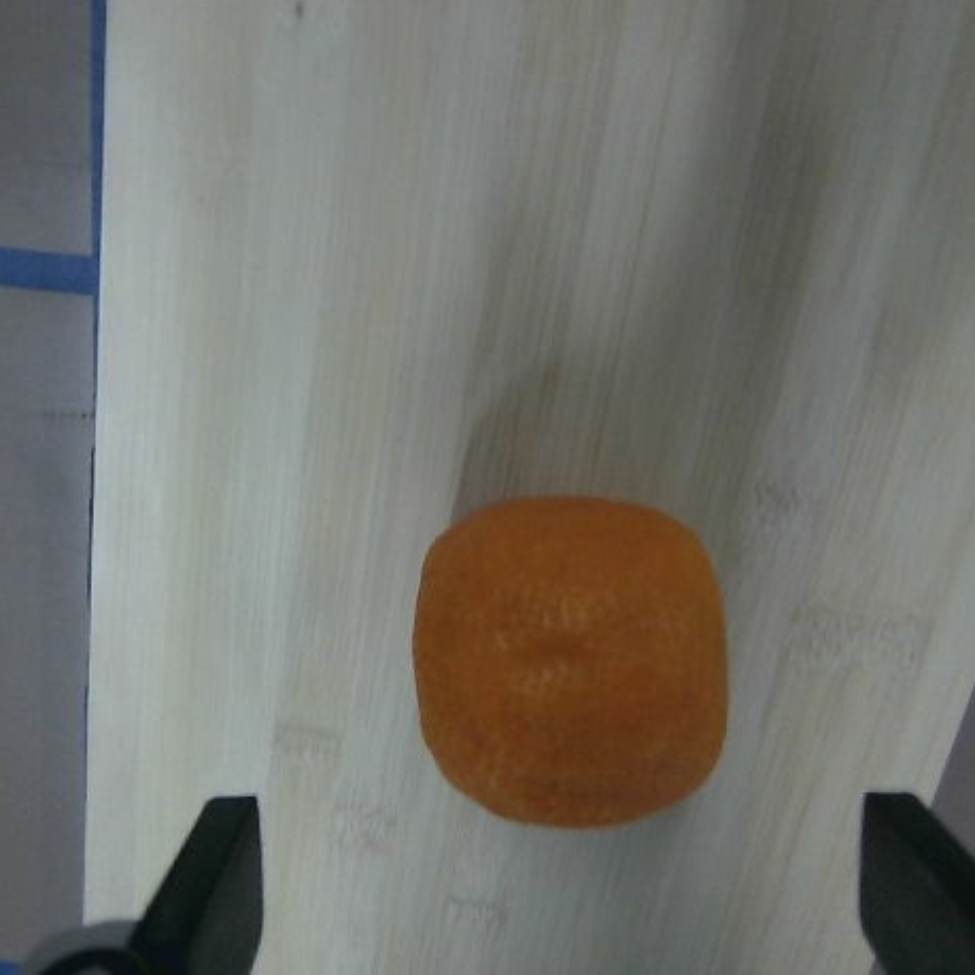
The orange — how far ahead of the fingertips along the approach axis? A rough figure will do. Roughly 4 cm ahead of the tips.
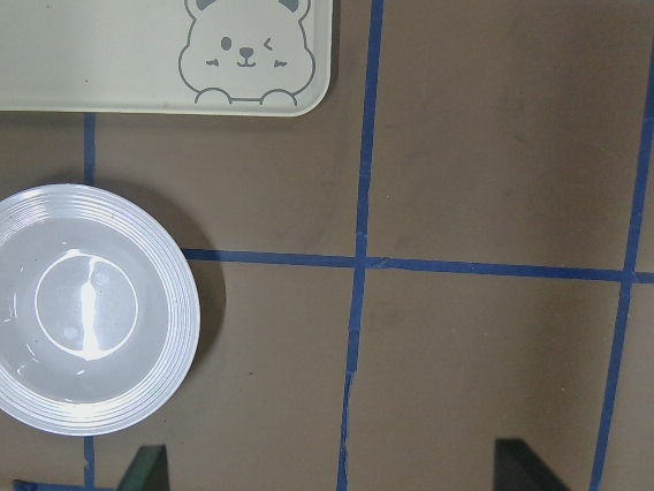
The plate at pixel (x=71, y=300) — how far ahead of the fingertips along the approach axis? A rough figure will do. Roughly 33 cm ahead of the tips.
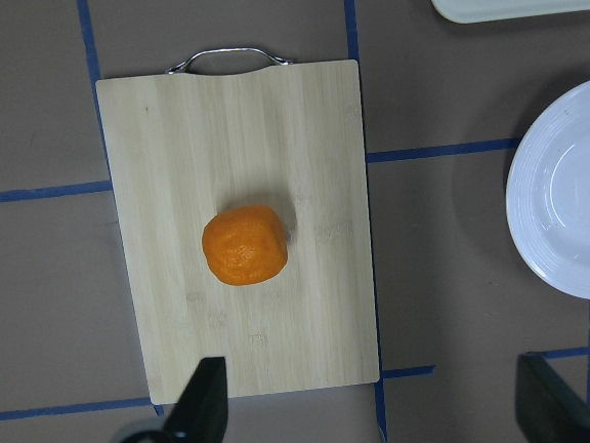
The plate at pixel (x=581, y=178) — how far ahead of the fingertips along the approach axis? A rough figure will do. Roughly 33 cm ahead of the tips.
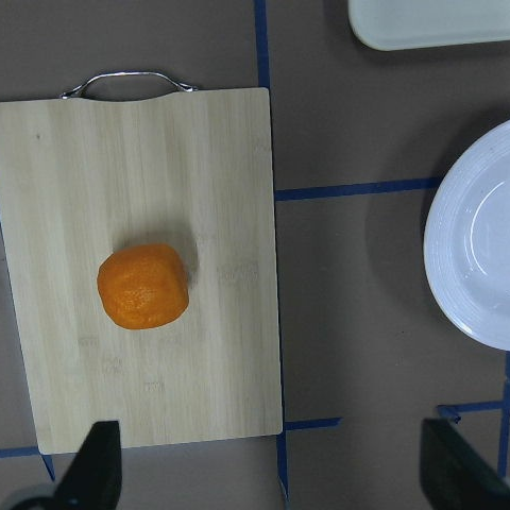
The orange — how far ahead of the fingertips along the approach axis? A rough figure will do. Roughly 23 cm ahead of the tips.
